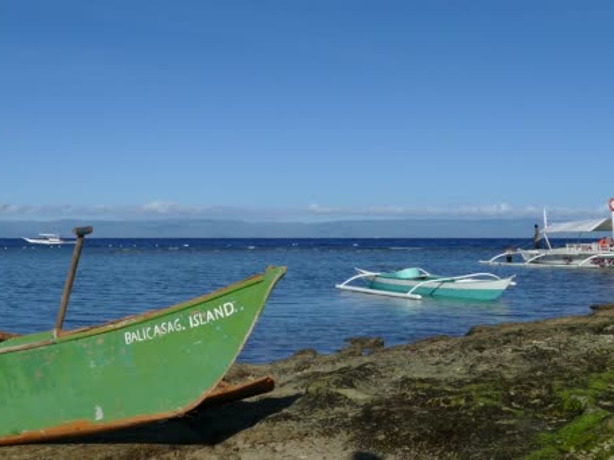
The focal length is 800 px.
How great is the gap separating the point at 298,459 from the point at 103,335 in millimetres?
2351

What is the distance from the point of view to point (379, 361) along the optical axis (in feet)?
42.1

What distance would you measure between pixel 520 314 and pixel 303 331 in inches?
304

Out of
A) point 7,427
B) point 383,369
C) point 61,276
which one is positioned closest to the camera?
point 7,427

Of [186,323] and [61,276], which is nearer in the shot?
[186,323]

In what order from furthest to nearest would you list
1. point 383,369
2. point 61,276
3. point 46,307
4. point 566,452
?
point 61,276, point 46,307, point 383,369, point 566,452

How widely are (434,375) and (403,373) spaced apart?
0.48 m

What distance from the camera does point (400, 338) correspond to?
19.1 m

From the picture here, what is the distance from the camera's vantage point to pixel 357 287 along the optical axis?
109 feet

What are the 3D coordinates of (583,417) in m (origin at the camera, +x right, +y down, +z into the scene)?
(2.71, 1.84, 7.87)

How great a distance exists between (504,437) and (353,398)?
2314mm

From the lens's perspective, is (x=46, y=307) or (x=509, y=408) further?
(x=46, y=307)

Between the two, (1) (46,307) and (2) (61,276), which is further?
(2) (61,276)

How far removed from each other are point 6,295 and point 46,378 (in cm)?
2502

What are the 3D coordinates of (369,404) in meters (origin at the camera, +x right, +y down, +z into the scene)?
(0.74, 2.06, 9.44)

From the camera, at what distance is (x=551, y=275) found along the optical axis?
42.4 meters

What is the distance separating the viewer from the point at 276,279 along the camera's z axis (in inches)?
309

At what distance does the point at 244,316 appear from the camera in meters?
7.93

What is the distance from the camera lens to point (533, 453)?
723 centimetres

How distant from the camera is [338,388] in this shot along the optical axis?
10.1 m

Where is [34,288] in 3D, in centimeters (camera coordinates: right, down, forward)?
(-1216, 261, 3523)

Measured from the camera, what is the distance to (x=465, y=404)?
9.02 metres

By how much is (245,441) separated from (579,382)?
4.19 m
